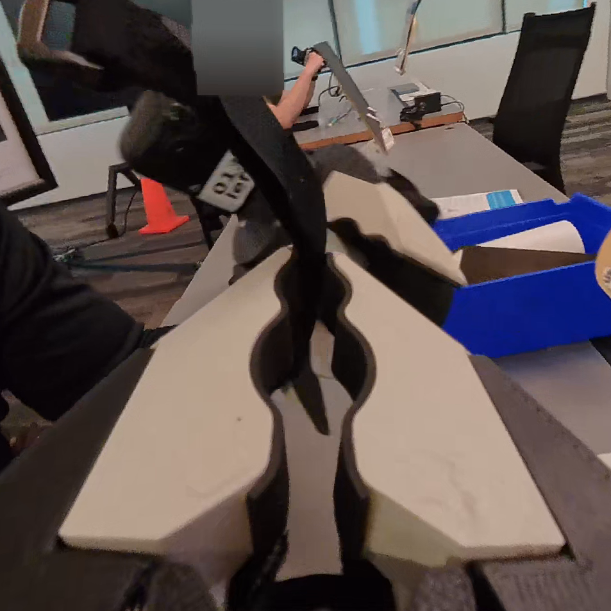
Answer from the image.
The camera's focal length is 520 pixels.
What's the depth to point column 8, row 225? In meters, please. Return JSON.
Answer:
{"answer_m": 0.4}
Does point column 170, row 267 lie farther from the camera than point column 136, row 49? Return JSON.
Answer:
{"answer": true}
Estimate the distance from the camera to point column 388, row 324. In meters, please. Return JSON.
Answer:
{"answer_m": 0.1}
What depth would a depth sensor at the camera report for point column 512, row 10? In meters, please. Return JSON.
Answer:
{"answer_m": 4.7}
What is the depth value of point column 320, row 124? In meters, please. Return JSON.
Answer:
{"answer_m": 2.3}
need distance point column 8, row 225 to point column 136, row 49
In meters, please. Return JSON.
Answer:
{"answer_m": 0.4}
